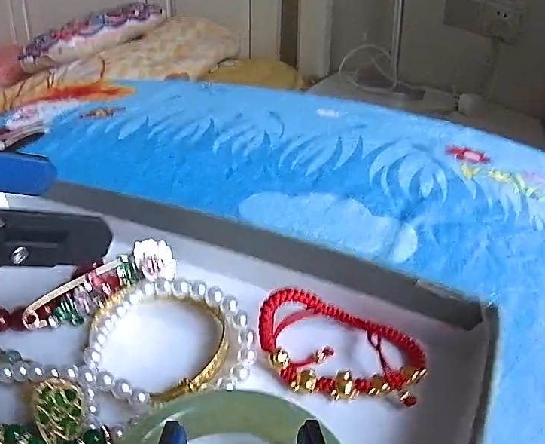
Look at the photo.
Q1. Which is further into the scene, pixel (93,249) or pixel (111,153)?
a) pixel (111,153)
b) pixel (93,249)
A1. a

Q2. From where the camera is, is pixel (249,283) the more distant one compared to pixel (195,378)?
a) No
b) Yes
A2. b

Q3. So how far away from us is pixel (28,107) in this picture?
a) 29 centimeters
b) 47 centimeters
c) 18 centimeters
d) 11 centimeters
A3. b

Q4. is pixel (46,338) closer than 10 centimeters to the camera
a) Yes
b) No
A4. b

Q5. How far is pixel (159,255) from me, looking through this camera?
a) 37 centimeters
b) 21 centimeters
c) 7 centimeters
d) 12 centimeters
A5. b

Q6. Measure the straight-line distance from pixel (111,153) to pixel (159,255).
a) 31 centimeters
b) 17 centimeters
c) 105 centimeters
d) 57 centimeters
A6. b

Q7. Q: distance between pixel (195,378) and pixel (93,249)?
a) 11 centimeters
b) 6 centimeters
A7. b

